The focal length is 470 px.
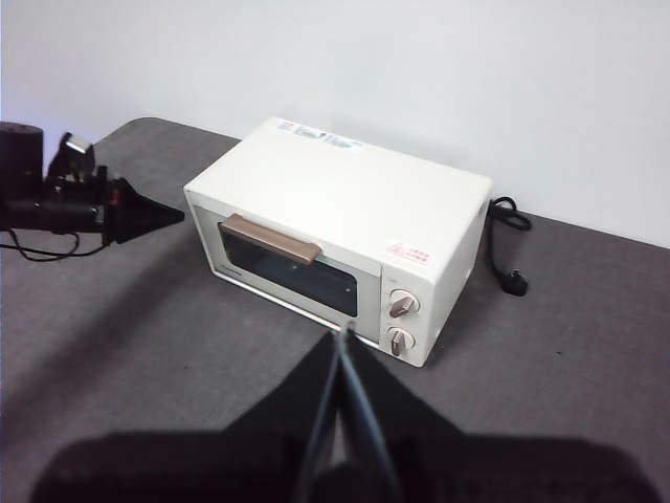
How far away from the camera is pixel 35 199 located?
20.89 inches

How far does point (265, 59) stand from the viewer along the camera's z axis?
0.91m

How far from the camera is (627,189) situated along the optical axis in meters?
0.79

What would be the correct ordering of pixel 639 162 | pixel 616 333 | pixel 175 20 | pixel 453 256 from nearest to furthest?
pixel 453 256, pixel 616 333, pixel 639 162, pixel 175 20

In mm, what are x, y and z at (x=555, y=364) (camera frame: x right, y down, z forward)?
(298, 161, 667)

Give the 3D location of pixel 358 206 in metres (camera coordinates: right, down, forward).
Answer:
(0.019, -0.054, 0.596)

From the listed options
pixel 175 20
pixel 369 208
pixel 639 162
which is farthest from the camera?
pixel 175 20

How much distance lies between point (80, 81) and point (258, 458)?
135.7 cm

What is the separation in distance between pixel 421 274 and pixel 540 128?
42.3 cm

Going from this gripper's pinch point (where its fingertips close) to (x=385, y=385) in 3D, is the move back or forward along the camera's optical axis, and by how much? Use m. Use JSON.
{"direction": "back", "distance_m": 0.037}

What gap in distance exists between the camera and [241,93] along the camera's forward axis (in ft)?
3.26

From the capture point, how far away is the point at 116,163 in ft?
3.38

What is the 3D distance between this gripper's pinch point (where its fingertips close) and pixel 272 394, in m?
0.04

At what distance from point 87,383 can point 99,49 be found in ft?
2.60

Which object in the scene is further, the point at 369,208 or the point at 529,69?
the point at 529,69

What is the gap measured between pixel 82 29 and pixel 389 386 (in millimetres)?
1249

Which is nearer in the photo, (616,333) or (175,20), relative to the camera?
(616,333)

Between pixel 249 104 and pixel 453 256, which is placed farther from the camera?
pixel 249 104

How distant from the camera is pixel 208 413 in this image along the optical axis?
618mm

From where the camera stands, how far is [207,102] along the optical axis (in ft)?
3.44

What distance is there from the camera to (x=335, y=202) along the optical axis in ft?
1.98

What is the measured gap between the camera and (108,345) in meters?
0.69

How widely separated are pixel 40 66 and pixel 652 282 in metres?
1.43

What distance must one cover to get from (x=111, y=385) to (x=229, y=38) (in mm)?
656

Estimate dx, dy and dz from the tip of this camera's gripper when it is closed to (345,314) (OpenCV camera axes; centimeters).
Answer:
(0.4, 6.3, 51.2)

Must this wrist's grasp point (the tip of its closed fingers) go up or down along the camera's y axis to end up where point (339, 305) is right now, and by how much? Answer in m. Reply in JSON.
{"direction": "down", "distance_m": 0.050}

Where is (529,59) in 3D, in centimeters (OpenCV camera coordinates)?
(28.0, -28.8, 71.6)
